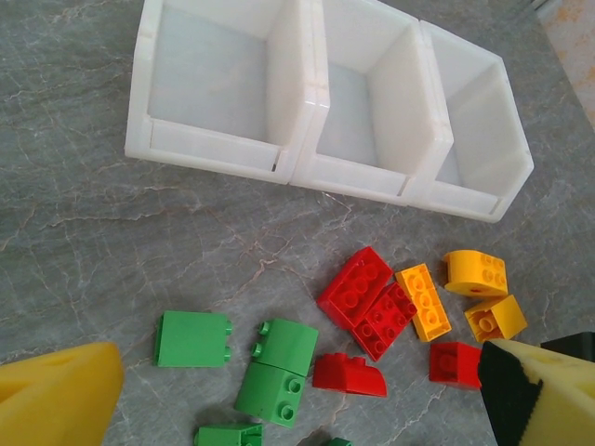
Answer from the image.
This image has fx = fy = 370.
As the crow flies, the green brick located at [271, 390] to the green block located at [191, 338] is 6.3 centimeters.
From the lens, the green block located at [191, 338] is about 21.7 centimeters away.
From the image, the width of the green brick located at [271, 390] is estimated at 4.1 centimeters.
